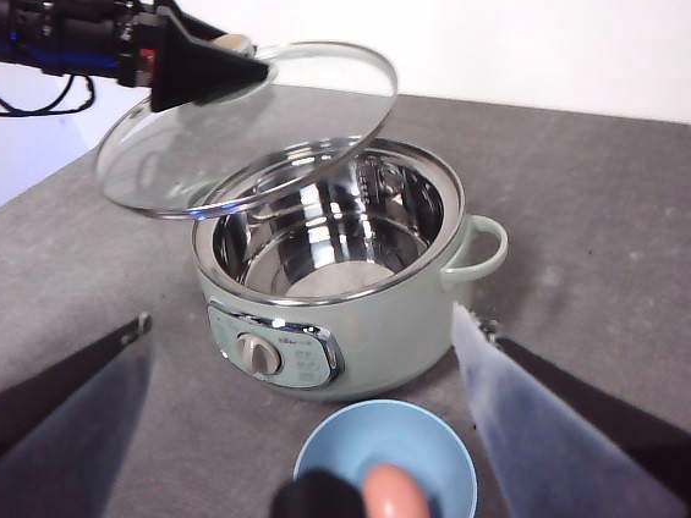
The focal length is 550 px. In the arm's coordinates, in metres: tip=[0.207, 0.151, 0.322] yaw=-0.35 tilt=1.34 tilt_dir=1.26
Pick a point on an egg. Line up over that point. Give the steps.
Egg: pixel (393, 494)
Where the gripper would land: below the image
Offset right in the image ≈ 0.023 m
Offset up in the image ≈ 0.107 m
Image right, in the arm's axes = (cos(yaw), sin(yaw)) = (cos(-0.35), sin(-0.35)) = (0.939, -0.343)
Image up, in the arm's axes = (-sin(yaw), cos(yaw)) = (0.343, 0.939)
Move = offset right × image right + offset up × image up = 0.023 × (0.939, -0.343) + 0.107 × (0.343, 0.939) = (0.058, 0.093) m
Target = tip + move = (0.207, 0.151) + (0.058, 0.093) = (0.265, 0.244) m
Distance to move = √(0.058² + 0.093²) = 0.110 m
Already lined up (within 0.02 m)? 0.110 ≥ 0.02, so no
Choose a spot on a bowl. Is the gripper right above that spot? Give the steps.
Bowl: pixel (368, 433)
Where the gripper would land: below the image
Offset right in the image ≈ 0.011 m
Offset up in the image ≈ 0.157 m
Image right, in the arm's axes = (cos(yaw), sin(yaw)) = (cos(-0.35), sin(-0.35)) = (0.939, -0.343)
Image up, in the arm's axes = (-sin(yaw), cos(yaw)) = (0.343, 0.939)
Move = offset right × image right + offset up × image up = 0.011 × (0.939, -0.343) + 0.157 × (0.343, 0.939) = (0.064, 0.144) m
Target = tip + move = (0.207, 0.151) + (0.064, 0.144) = (0.271, 0.295) m
Distance to move = √(0.064² + 0.144²) = 0.158 m
Lined up (within 0.02 m)? 0.158 ≥ 0.02, so no
